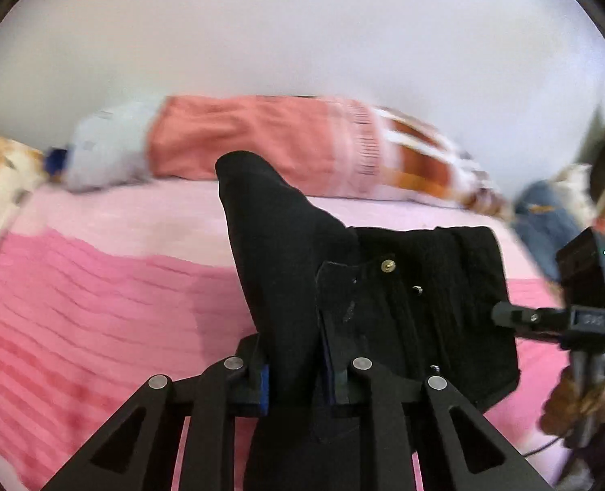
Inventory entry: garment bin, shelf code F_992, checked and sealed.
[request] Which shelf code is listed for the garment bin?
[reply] The garment bin's shelf code is F_992.
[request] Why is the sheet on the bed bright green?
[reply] The sheet on the bed is actually pink, not green.
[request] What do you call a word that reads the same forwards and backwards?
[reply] A word that reads the same in both directions is called a palindrome.
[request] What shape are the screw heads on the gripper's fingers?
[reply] Round
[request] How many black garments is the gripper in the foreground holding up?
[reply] Just one
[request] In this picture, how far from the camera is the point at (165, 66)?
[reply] 11.8 inches
